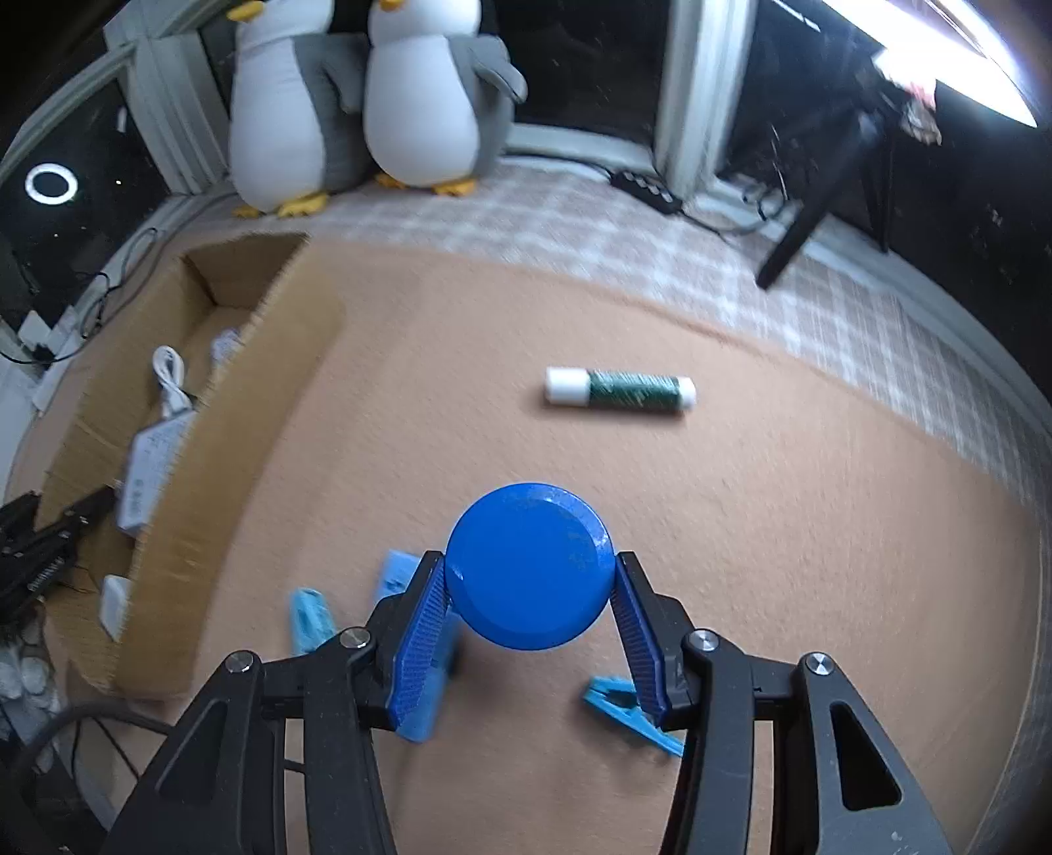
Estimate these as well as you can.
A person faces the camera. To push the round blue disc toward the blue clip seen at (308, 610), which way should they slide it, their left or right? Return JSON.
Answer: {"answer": "right"}
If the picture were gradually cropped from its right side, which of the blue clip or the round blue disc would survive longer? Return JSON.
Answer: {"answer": "the blue clip"}
